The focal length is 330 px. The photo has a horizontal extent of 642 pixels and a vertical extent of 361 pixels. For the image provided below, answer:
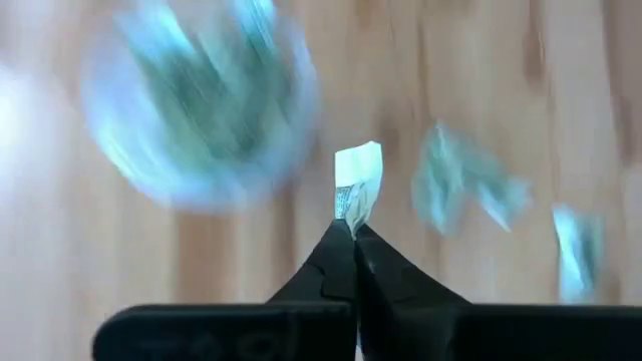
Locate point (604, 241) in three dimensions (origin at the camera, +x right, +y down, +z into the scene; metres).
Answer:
(0.181, 0.037, 0.207)

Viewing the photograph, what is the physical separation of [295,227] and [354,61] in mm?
122

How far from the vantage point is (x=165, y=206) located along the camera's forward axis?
22.3cm

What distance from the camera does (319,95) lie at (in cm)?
22.6

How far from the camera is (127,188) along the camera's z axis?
22.6 centimetres

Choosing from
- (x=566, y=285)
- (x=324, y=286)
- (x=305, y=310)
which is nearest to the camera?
(x=305, y=310)

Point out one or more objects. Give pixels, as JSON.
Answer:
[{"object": "cup", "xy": [197, 103]}]

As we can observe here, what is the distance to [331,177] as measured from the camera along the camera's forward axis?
0.219 m

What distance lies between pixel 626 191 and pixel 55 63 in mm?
407

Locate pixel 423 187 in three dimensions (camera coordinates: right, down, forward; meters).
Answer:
(0.067, 0.002, 0.215)

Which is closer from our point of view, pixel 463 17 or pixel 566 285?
pixel 566 285

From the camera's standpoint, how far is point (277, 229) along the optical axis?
0.715 feet

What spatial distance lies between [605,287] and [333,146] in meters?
0.195

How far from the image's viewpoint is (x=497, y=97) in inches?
8.63

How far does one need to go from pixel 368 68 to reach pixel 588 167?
160mm

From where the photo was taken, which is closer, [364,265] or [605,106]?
[364,265]

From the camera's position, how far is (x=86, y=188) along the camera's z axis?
0.747 feet

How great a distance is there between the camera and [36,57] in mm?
240
